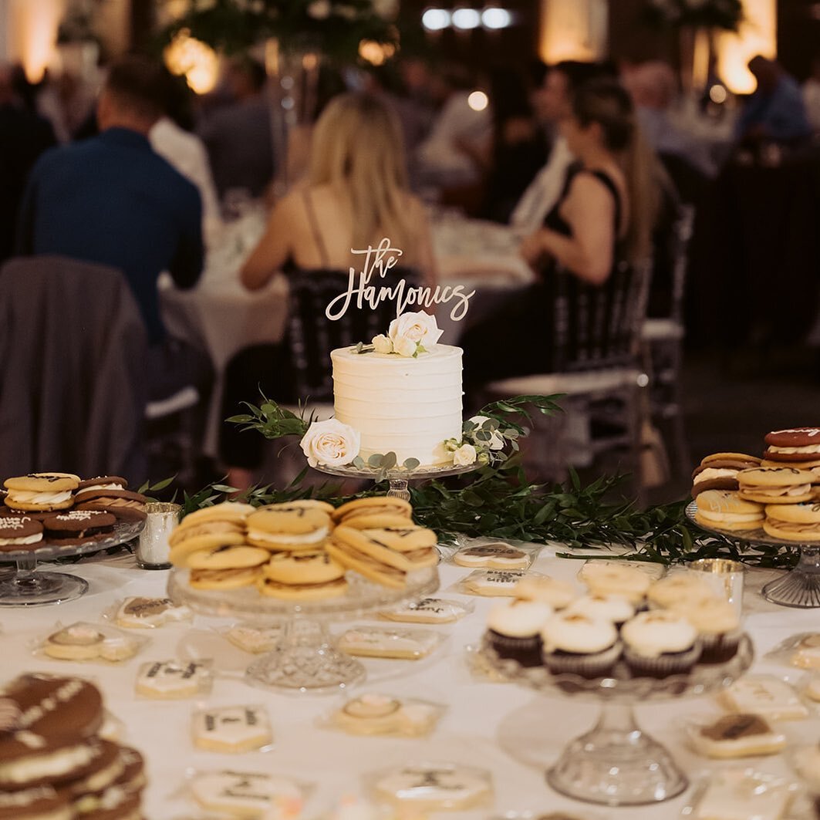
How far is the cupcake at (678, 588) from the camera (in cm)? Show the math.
Edge pixels: (647, 600), (715, 588)
True size ~ 7.0 cm
Size in pixels = sqrt((715 - 647)**2 + (600 - 588)**2) = 69 px
Focal length ~ 2240 px
Distance from the camera = focal length * true size / size in pixels = 2240 * 7.0 / 69 = 227.2 cm
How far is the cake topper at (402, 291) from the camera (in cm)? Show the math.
Edge pixels: (325, 308), (469, 309)
True size ~ 18.6 cm
Size in pixels = sqrt((469 - 325)**2 + (309 - 308)**2) = 144 px
Distance from the camera = focal length * true size / size in pixels = 2240 * 18.6 / 144 = 289.3 cm
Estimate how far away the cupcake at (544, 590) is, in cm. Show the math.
Edge pixels: (516, 584), (575, 598)
True size ~ 6.1 cm
Size in pixels = sqrt((575 - 516)**2 + (598 - 584)**2) = 61 px
Distance from the camera = focal length * true size / size in pixels = 2240 * 6.1 / 61 = 224.0 cm
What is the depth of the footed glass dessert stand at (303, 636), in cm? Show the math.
Edge pixels: (167, 589), (438, 588)
True size ~ 29.0 cm
Size in pixels = sqrt((438 - 167)**2 + (589 - 588)**2) = 271 px
Distance from the camera = focal length * true size / size in pixels = 2240 * 29.0 / 271 = 239.7 cm
